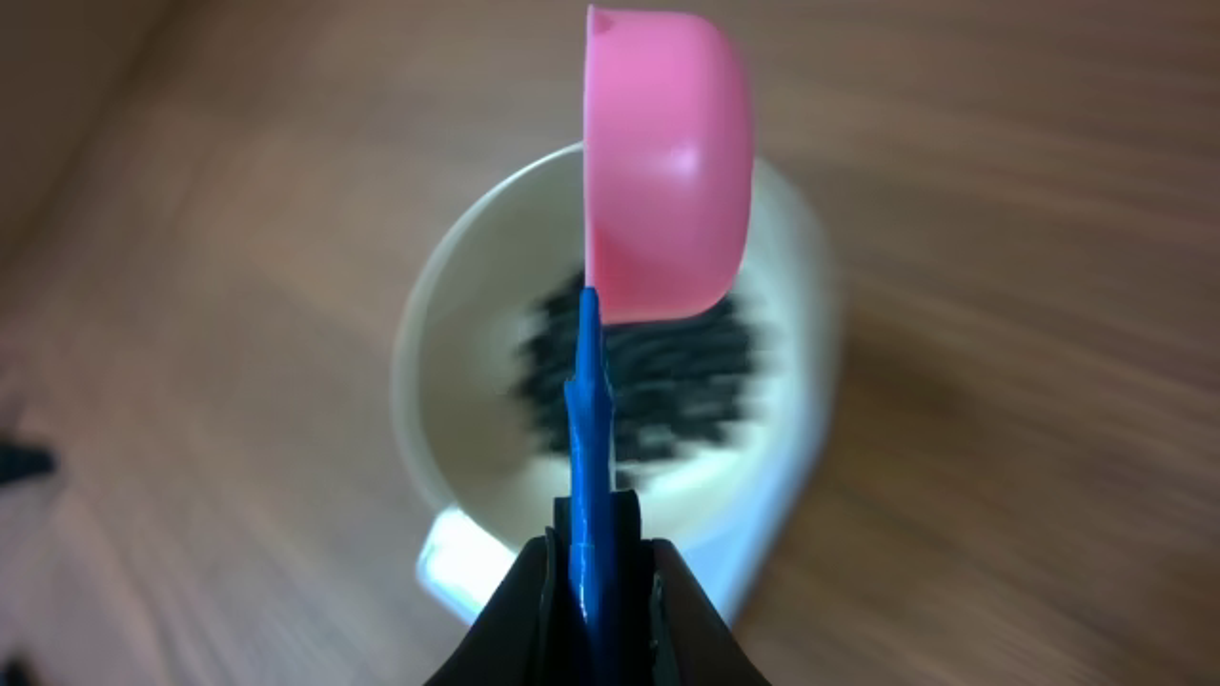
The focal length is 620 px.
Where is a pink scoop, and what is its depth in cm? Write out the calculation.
Position in the image: (668, 96)
Edge pixels: (584, 164), (752, 164)
Apparent size = 752 − 584 = 168 px
Actual size ≈ 3.4 cm
Distance from the camera = focal length × actual size / apparent size = 620 × 3.4 / 168 = 12.5 cm
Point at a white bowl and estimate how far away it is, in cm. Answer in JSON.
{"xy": [509, 250], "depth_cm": 28.3}
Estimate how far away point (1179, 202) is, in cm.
25.0
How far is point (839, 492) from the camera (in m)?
0.271
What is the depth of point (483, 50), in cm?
45.5
